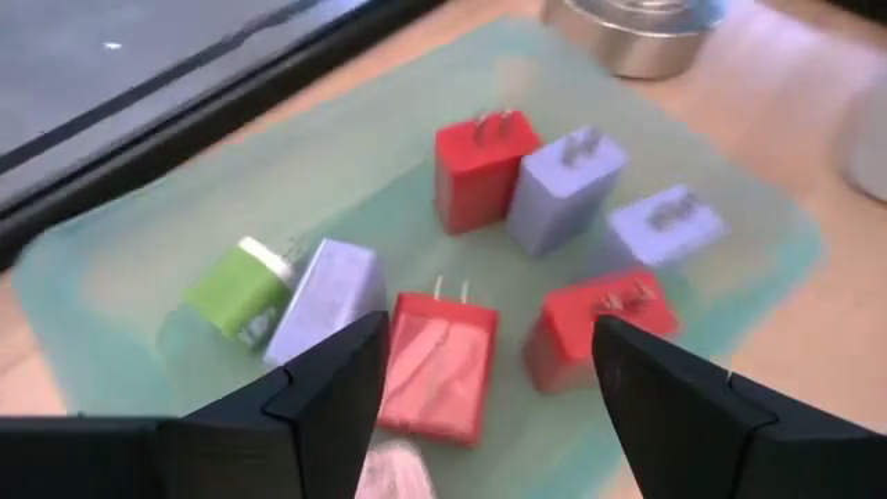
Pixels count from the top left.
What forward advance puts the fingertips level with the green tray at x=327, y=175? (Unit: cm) 16.8
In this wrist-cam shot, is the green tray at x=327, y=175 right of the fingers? No.
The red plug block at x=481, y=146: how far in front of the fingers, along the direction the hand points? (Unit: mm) 116
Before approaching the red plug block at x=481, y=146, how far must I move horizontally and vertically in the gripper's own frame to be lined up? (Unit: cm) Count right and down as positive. [0.5, -3.1]
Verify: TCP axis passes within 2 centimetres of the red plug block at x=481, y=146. No.
